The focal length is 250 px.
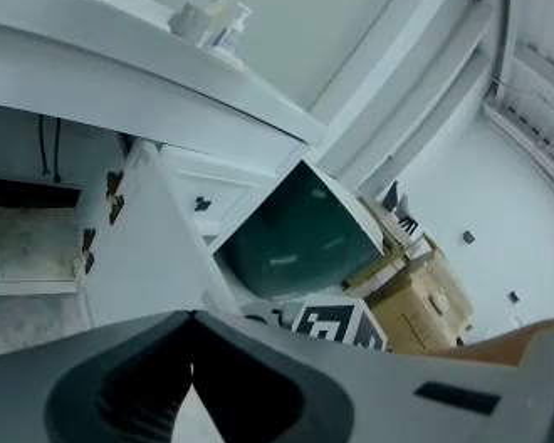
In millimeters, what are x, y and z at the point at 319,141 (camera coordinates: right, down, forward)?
(104, -180, 589)

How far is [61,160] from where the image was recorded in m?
0.55

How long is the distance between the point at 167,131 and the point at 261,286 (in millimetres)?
979

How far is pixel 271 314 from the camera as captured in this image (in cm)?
29.4

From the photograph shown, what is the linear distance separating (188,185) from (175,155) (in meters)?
0.09

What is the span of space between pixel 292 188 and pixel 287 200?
56 millimetres

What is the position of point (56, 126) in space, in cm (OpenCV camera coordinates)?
(-58.5, -25.7, 47.9)

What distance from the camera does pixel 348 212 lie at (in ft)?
2.48

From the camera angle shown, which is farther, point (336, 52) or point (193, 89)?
point (336, 52)

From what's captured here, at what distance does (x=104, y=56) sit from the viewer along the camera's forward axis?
0.18 metres

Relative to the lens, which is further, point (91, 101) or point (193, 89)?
point (193, 89)

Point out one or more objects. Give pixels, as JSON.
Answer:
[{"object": "swung door", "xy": [140, 259]}]

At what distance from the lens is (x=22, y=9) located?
0.09 meters

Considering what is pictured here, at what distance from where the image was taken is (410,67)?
1.83 m

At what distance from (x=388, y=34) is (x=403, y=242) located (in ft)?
4.69

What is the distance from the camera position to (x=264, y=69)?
1067 millimetres

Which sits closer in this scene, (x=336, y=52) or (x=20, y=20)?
(x=20, y=20)

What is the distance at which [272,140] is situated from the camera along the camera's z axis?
478mm
